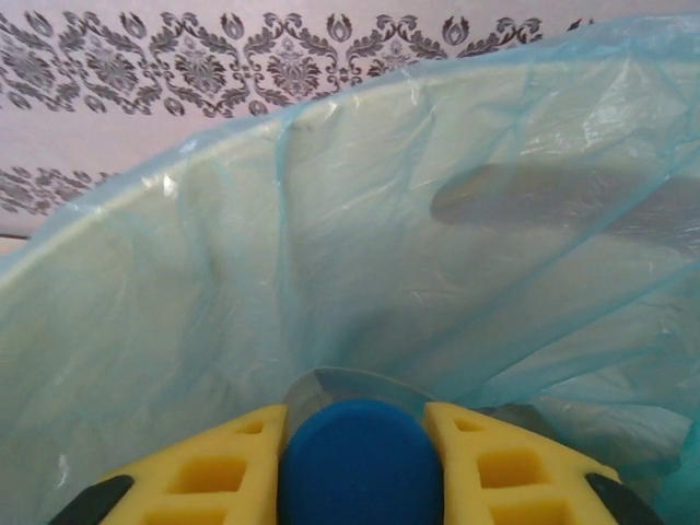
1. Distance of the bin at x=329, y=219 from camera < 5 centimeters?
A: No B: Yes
A
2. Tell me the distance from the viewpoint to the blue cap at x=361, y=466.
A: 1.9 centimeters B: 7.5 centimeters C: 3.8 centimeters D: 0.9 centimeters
B
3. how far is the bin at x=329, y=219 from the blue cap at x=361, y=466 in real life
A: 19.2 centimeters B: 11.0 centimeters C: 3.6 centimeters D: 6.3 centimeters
D
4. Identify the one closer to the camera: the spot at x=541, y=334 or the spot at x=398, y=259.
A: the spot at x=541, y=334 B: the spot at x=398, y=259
B
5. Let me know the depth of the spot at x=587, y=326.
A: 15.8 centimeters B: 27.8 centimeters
A
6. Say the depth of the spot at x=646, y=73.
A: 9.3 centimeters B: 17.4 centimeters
A
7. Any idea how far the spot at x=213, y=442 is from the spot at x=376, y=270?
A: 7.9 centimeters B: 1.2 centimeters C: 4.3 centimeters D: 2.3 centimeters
A
